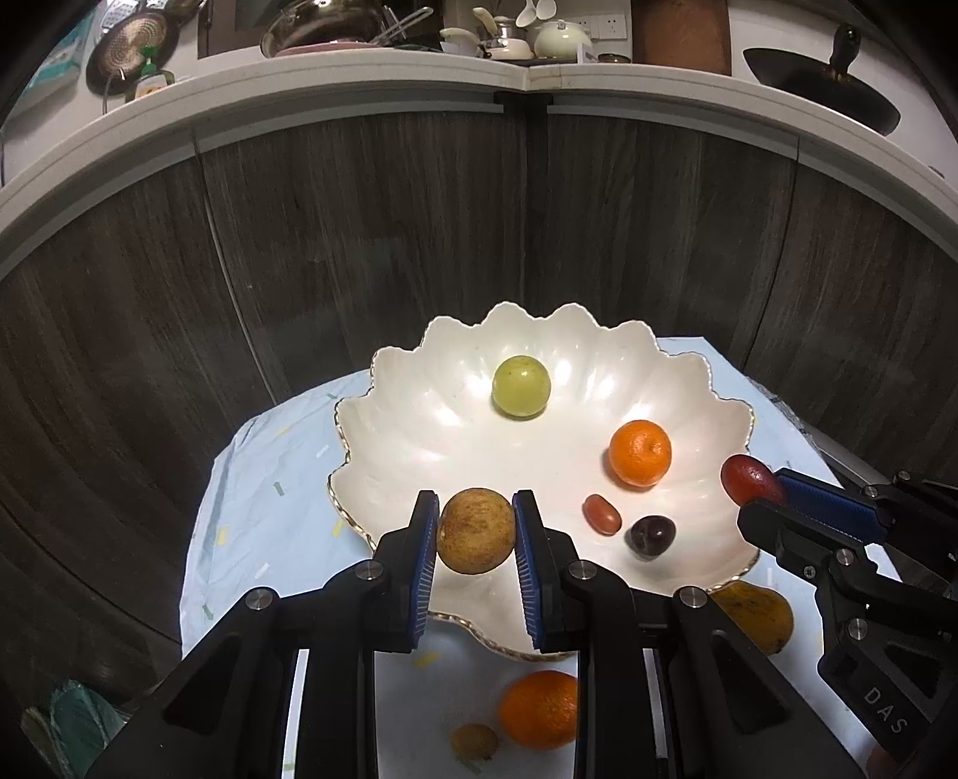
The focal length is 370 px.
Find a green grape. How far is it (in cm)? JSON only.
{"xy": [520, 382], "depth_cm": 27.8}
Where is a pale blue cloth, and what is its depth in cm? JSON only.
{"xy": [267, 523], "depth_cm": 22.9}
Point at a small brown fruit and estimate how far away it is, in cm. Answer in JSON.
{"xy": [477, 523], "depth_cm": 10.1}
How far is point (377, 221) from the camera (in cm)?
36.3
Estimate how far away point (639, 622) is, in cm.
6.2
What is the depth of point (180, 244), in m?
0.223
